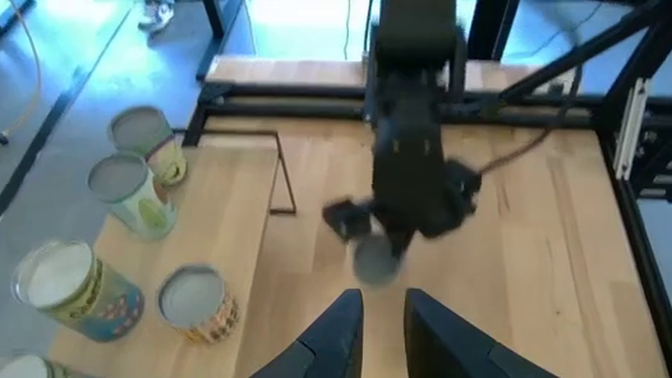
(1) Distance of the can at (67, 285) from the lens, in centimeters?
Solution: 35.2 centimeters from the camera.
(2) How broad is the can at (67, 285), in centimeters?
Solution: My estimate is 6.4 centimeters.
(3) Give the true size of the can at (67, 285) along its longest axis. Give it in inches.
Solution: Looks like 4.6 inches.
